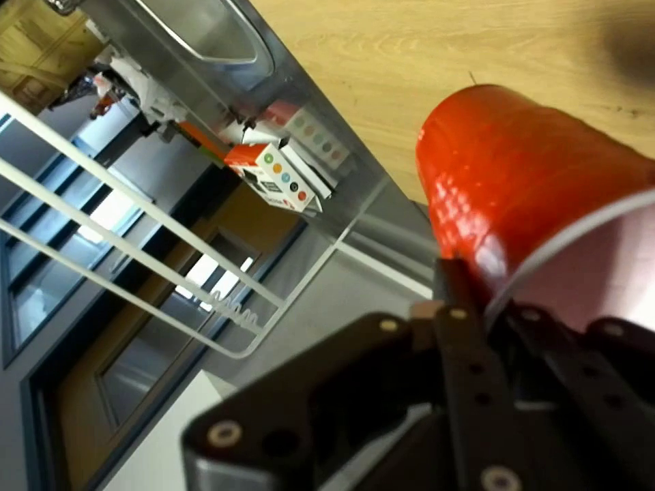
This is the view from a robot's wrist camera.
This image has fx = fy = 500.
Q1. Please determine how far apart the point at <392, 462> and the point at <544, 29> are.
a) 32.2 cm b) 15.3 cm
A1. a) 32.2 cm

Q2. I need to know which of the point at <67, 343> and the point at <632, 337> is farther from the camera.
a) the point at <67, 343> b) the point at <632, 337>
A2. a) the point at <67, 343>

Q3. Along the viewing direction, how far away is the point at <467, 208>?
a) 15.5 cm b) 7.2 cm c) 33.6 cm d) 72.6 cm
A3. a) 15.5 cm

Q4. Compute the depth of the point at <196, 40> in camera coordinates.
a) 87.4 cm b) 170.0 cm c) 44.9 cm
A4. a) 87.4 cm

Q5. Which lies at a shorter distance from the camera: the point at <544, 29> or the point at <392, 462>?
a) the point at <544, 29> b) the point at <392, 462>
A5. b) the point at <392, 462>

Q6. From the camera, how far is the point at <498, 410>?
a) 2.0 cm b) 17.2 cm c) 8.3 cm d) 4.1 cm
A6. c) 8.3 cm

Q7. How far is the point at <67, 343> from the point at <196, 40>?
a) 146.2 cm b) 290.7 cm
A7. b) 290.7 cm

